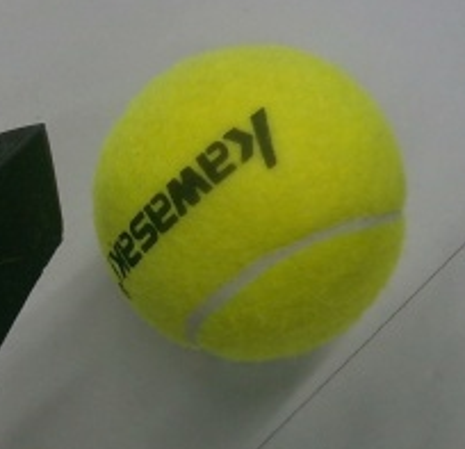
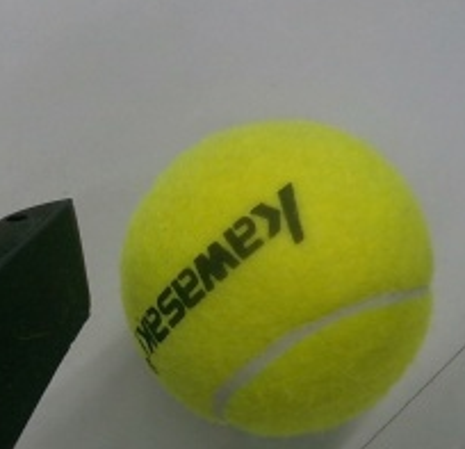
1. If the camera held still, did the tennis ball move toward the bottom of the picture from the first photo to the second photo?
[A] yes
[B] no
[A]
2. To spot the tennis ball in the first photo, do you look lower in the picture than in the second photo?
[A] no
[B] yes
[A]
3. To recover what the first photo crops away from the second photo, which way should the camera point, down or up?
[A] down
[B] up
[B]
